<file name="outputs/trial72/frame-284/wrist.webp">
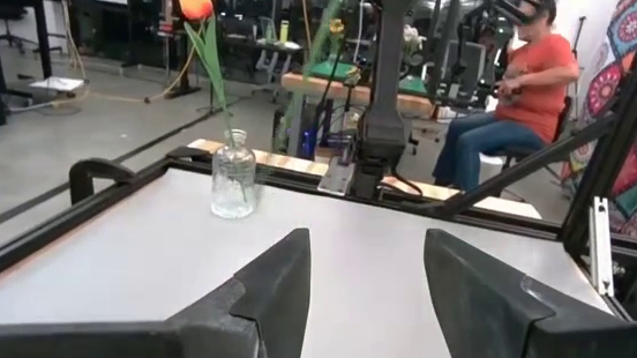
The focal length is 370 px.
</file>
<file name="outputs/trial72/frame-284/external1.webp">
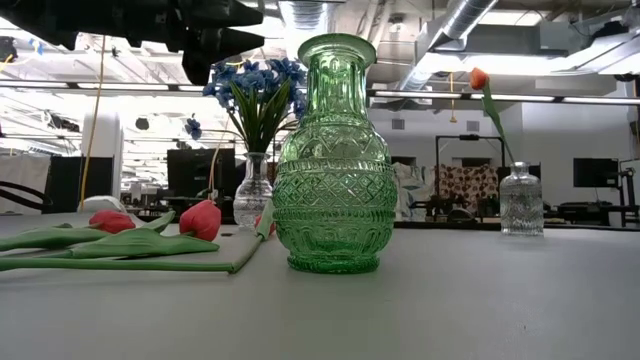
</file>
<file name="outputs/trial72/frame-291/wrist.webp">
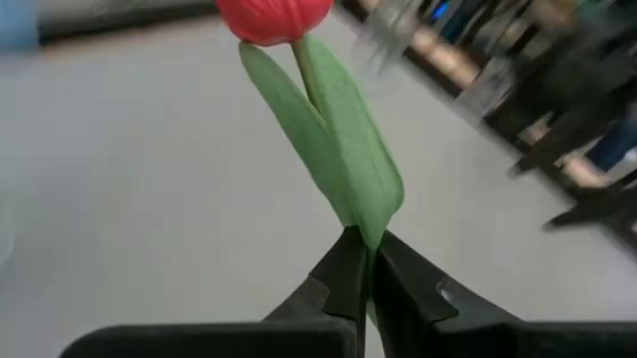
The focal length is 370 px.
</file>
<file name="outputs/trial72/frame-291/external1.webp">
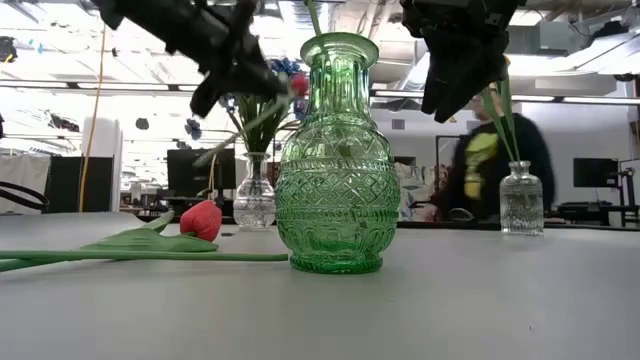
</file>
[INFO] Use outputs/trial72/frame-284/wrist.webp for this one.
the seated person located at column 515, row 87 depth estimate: 1.94 m
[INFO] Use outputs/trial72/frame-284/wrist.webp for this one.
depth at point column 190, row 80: 4.56 m
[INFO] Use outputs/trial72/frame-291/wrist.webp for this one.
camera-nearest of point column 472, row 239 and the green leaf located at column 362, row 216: the green leaf located at column 362, row 216
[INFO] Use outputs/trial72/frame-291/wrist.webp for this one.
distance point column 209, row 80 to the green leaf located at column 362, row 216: 0.35 m
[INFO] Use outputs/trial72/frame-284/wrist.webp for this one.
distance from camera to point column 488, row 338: 0.07 m
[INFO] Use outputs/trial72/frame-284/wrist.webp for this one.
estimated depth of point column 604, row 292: 0.51 m
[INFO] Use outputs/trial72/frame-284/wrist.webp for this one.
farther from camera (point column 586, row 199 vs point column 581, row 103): point column 581, row 103
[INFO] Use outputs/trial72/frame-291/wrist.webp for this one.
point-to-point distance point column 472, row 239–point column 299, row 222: 0.20 m
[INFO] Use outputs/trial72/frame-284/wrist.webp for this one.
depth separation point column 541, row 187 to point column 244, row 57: 1.01 m
